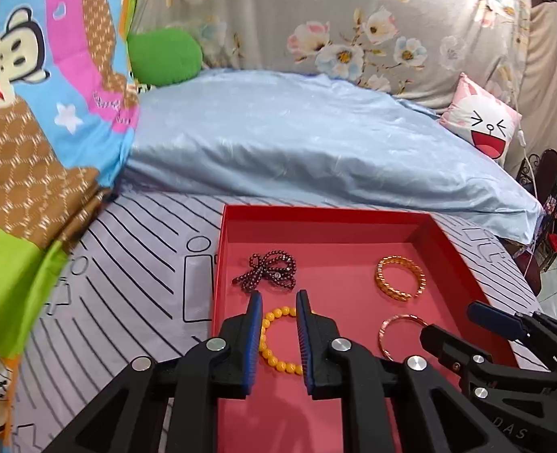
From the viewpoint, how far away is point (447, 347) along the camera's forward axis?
10.5cm

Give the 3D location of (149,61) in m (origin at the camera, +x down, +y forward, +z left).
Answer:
(-0.590, 0.649, 0.455)

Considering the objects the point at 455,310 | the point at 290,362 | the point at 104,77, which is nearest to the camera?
the point at 290,362

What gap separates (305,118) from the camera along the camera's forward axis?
518 mm

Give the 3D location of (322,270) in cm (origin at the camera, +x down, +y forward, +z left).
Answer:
(4.4, 24.2, -4.3)

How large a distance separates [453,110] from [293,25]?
798 mm

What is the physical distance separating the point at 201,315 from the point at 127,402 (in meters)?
0.15

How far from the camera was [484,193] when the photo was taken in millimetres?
437

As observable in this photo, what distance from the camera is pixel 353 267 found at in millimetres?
249

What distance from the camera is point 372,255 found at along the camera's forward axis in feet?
0.87

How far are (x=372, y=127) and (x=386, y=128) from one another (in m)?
0.05

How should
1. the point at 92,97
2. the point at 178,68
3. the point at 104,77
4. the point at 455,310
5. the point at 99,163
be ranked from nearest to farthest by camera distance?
1. the point at 455,310
2. the point at 99,163
3. the point at 92,97
4. the point at 104,77
5. the point at 178,68

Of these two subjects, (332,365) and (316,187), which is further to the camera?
(316,187)

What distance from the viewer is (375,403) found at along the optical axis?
4.9cm

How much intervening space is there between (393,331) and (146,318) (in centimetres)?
21.9

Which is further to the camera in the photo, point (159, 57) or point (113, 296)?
point (159, 57)

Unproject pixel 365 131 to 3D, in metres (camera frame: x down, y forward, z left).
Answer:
(-0.216, 0.512, -0.197)

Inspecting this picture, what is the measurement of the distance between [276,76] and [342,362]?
1.06 meters

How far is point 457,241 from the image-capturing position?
0.30 metres

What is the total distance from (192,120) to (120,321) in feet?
1.28

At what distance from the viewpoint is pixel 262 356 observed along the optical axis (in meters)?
0.17

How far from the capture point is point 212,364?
0.07 meters
